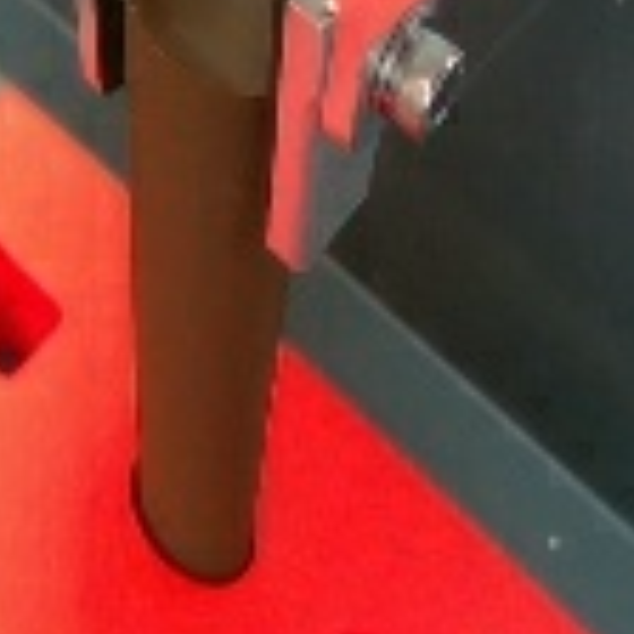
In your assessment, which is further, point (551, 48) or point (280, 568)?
point (551, 48)

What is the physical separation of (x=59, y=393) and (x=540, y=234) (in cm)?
15.8

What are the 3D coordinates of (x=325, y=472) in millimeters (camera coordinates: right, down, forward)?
(2, 32, 248)

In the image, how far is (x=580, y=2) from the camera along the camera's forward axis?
0.269 metres

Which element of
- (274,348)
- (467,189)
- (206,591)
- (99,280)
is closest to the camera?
(274,348)

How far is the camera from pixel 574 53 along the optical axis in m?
0.275

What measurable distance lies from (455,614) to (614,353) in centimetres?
9.9

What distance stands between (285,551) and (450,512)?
47 mm

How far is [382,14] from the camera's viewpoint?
0.112 meters

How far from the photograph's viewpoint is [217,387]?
176mm

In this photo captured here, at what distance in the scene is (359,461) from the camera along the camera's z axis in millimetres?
251

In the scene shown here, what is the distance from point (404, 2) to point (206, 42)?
1.38 inches

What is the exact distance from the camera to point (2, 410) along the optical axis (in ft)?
0.772

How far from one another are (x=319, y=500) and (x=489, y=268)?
0.333 ft

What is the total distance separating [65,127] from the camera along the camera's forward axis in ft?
1.136

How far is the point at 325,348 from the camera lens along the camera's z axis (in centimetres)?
32.4

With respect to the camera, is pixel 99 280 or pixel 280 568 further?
pixel 99 280

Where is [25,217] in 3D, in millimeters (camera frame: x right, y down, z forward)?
(-90, -23, 263)

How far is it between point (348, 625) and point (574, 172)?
0.129m

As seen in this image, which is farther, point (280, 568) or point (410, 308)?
point (410, 308)

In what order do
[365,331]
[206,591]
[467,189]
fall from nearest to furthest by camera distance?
[206,591] → [467,189] → [365,331]

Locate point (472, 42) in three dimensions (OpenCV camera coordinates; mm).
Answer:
(48, -65, 287)

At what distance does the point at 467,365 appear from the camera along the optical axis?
328 millimetres
